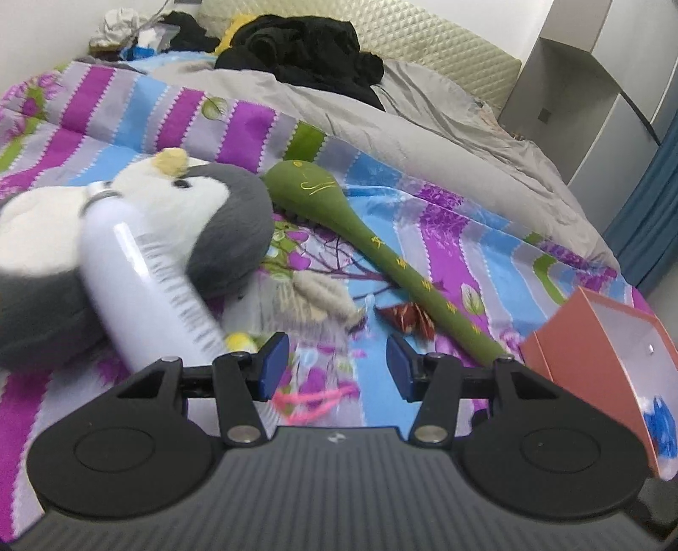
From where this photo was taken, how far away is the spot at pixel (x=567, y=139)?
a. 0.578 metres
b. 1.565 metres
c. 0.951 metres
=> b
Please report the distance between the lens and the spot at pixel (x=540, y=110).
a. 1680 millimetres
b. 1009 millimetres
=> a
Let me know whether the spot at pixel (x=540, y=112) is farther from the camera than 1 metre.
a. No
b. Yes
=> b
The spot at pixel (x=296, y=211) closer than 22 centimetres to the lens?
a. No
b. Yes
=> a
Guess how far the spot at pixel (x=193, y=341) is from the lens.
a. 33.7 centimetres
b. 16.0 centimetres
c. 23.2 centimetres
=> b
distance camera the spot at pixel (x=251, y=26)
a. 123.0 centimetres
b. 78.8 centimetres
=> b
